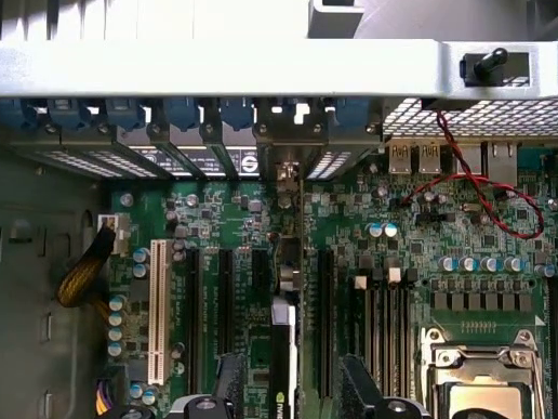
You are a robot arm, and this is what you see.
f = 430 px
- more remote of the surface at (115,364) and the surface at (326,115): The surface at (115,364).
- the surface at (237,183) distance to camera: 0.270 m.
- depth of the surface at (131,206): 0.266 m.
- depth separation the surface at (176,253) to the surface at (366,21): 0.039 m.
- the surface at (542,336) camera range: 0.269 m.
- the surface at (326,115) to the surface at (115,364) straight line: 0.202 m.
